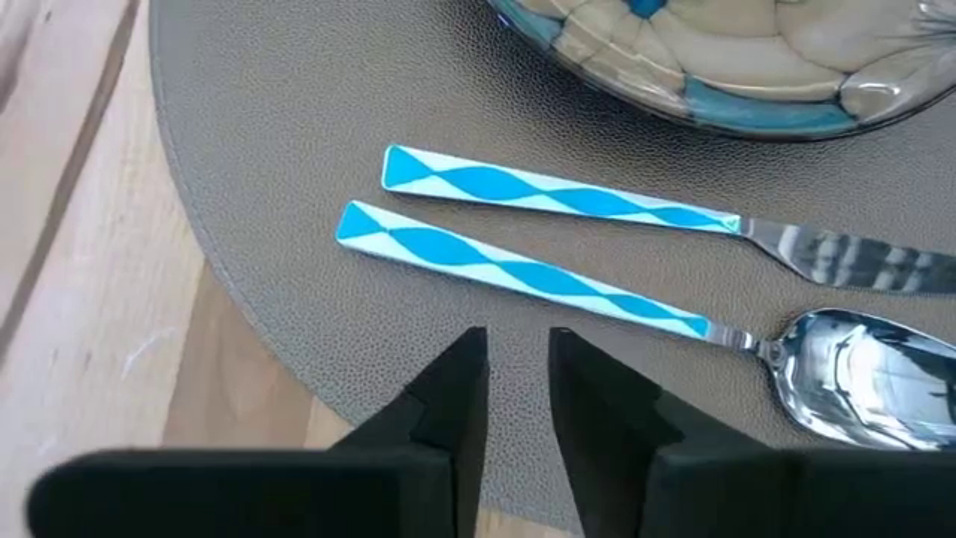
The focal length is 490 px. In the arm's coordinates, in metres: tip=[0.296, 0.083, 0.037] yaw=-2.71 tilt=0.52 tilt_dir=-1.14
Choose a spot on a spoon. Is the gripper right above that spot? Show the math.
Spoon: pixel (522, 277)
Going straight down, the gripper lands at: (508, 350)
Offset right in the image: about 0.005 m
Offset up in the image: about 0.023 m
Image right, in the arm's axes = (cos(yaw), sin(yaw)) = (cos(-2.71), sin(-2.71)) = (-0.908, -0.418)
Image up, in the arm's axes = (-sin(yaw), cos(yaw)) = (0.418, -0.908)
Move = offset right * image right + offset up * image up = 0.005 * (-0.908, -0.418) + 0.023 * (0.418, -0.908) = (0.005, -0.023) m
Target = tip + move = (0.296, 0.083) + (0.005, -0.023) = (0.301, 0.060) m
Length of the move = sqrt(0.005^2 + (-0.023)^2) = 0.024 m
Lined up (within 0.02 m)? 0.024 >= 0.02, so no
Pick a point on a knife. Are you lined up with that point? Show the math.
Knife: pixel (553, 195)
Going straight down, the gripper lands at: (508, 350)
Offset right in the image: about 0.016 m
Offset up in the image: about 0.051 m
Image right, in the arm's axes = (cos(yaw), sin(yaw)) = (cos(-2.71), sin(-2.71)) = (-0.908, -0.418)
Image up, in the arm's axes = (-sin(yaw), cos(yaw)) = (0.418, -0.908)
Move = offset right * image right + offset up * image up = 0.016 * (-0.908, -0.418) + 0.051 * (0.418, -0.908) = (0.007, -0.053) m
Target = tip + move = (0.296, 0.083) + (0.007, -0.053) = (0.303, 0.030) m
Length of the move = sqrt(0.007^2 + (-0.053)^2) = 0.053 m
Lined up (within 0.02 m)? 0.053 >= 0.02, so no
